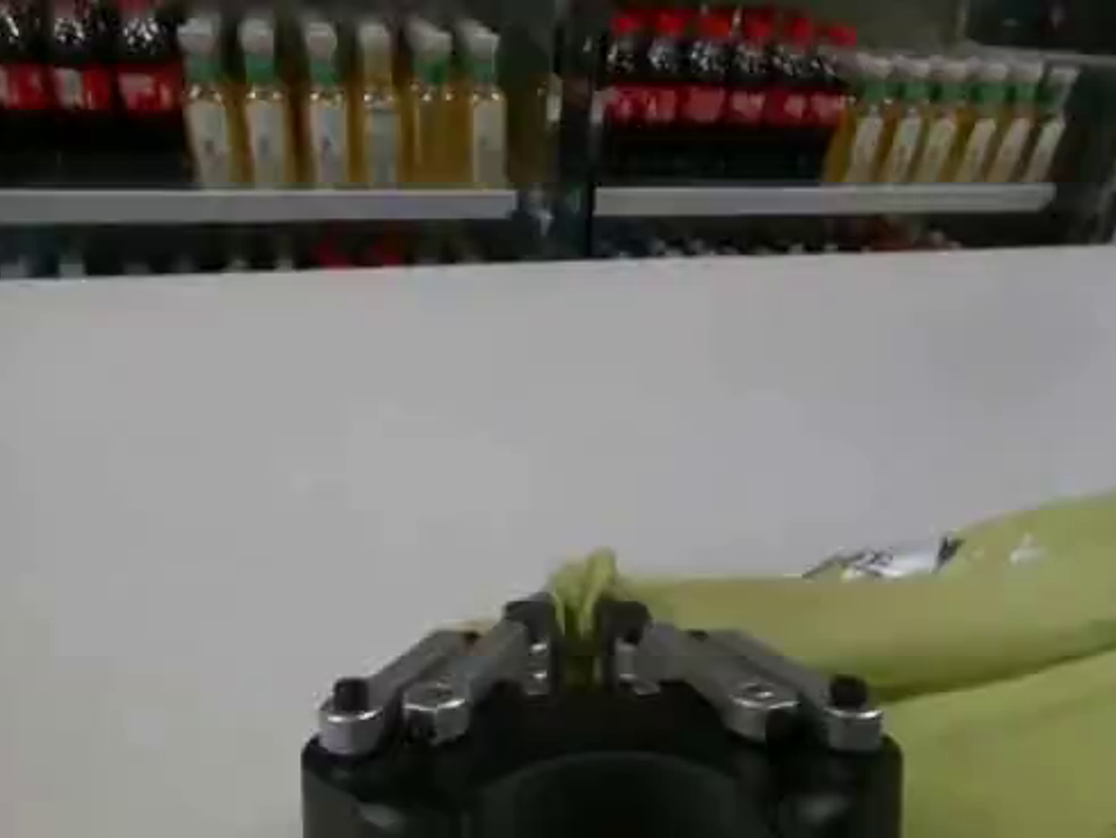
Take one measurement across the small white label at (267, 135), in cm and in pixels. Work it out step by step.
Actual size ≈ 10.7 cm
Edge pixels: (264, 102), (273, 188)
Size in the image = √((273 - 264)² + (188 - 102)²) = 86 px
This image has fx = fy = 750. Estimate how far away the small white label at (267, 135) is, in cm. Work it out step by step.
Distance from the camera = focal length × actual size / size in the image = 750 × 10.7 / 86 = 93.3 cm
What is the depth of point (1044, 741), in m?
0.210
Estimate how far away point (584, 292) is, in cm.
56.6
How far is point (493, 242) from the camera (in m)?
1.205
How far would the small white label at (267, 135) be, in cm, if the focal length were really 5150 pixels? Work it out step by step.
Distance from the camera = focal length × actual size / size in the image = 5150 × 10.7 / 86 = 640.8 cm
